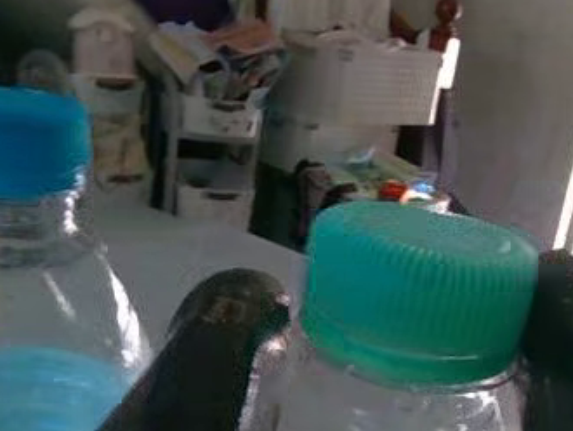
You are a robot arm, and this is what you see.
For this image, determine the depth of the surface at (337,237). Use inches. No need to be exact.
4
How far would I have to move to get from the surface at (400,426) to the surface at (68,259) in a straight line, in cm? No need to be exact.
9
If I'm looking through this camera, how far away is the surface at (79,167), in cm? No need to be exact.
15
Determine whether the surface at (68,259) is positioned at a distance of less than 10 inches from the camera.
Yes
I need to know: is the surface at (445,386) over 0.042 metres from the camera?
Yes
